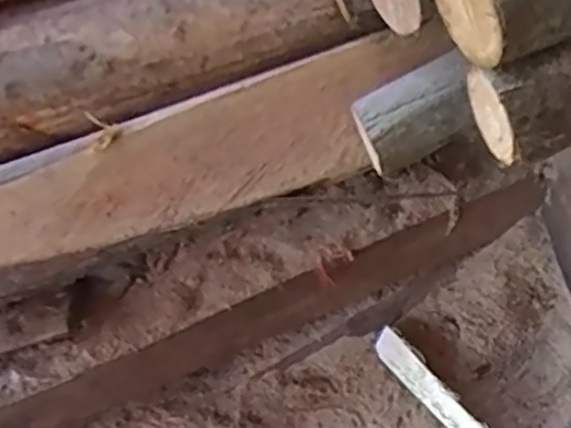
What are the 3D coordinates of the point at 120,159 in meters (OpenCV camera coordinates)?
(-0.249, -0.082, 1.184)

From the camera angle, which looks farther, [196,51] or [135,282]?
[135,282]

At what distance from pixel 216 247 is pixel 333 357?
36.4 centimetres

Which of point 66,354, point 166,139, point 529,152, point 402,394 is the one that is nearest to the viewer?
point 529,152

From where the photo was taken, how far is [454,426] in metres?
1.369

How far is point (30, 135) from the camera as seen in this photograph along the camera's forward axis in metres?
1.275

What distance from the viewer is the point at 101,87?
1233 millimetres

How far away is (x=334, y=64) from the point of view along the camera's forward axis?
3.942ft

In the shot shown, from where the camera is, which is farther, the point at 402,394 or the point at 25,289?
the point at 402,394

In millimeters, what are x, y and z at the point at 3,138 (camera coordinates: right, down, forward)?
(-445, -118, 1272)

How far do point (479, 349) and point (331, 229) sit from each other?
1.408 feet

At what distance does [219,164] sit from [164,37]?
0.726 feet

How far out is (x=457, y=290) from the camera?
1.463 meters

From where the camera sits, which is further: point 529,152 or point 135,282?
point 135,282

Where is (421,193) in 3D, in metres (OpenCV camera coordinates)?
(0.254, -0.038, 1.280)

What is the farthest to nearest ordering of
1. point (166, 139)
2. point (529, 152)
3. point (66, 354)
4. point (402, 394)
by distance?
point (402, 394)
point (66, 354)
point (166, 139)
point (529, 152)

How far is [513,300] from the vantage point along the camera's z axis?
4.745 feet

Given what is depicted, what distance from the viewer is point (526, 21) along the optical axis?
778 mm

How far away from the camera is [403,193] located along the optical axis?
128.2 centimetres

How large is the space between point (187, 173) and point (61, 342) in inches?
15.44

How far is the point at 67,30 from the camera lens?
1227 millimetres

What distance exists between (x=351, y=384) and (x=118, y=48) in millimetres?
785

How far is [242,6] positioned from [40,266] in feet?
1.745
